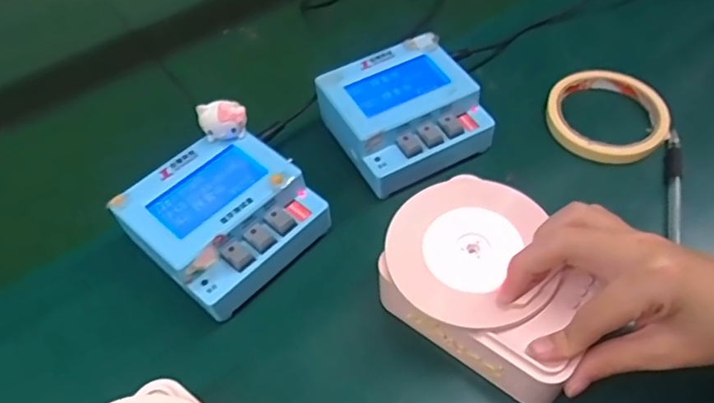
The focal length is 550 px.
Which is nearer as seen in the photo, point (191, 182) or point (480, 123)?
point (191, 182)

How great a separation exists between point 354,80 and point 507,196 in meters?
0.153

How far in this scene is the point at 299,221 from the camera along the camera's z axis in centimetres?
36.9

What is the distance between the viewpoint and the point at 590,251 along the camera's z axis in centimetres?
26.3

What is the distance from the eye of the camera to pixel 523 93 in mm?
464

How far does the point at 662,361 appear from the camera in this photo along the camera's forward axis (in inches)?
10.40

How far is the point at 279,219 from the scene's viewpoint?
0.364 meters

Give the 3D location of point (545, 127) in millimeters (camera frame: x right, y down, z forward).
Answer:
(153, -60, 443)

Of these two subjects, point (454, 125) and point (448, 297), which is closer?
point (448, 297)

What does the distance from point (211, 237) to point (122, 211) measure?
6.4 centimetres

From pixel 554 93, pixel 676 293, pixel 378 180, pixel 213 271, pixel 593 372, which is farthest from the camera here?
pixel 554 93

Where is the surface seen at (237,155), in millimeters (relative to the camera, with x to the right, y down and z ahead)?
(-80, -31, 384)

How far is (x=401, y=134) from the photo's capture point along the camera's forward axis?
15.67 inches

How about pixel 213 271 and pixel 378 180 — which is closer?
pixel 213 271

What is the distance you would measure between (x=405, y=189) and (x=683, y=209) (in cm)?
19.9

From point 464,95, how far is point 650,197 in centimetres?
15.4

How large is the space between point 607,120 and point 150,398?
15.54 inches

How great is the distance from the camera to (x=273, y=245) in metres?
0.358

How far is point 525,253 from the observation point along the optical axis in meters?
0.277

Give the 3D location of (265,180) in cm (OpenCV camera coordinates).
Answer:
(-5.8, -1.3, 36.6)

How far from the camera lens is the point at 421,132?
402 mm

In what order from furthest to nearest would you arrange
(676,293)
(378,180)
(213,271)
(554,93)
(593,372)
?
(554,93), (378,180), (213,271), (593,372), (676,293)
